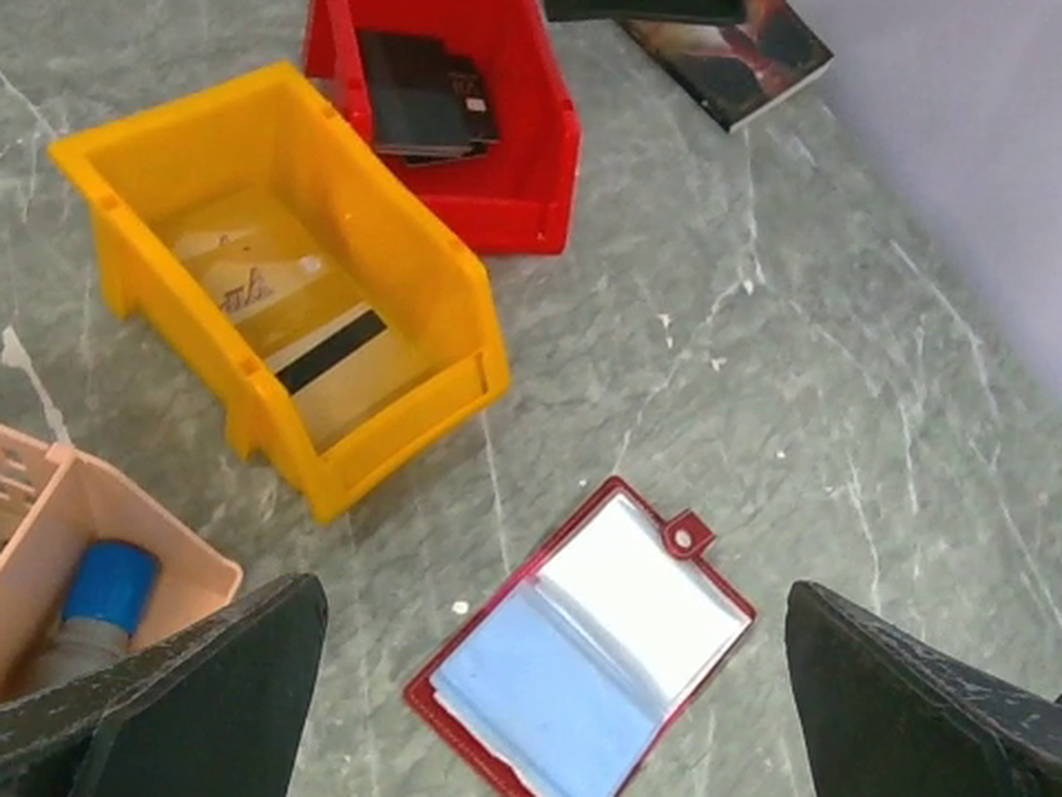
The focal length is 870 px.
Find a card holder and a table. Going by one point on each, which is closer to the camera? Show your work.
Card holder: pixel (618, 616), depth ≈ 41.7 cm
Table: pixel (850, 395), depth ≈ 56.1 cm
Depths: 41.7 < 56.1
Closer to the camera: card holder
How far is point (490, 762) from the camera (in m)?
0.373
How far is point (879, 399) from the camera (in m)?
0.568
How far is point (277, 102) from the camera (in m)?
0.405
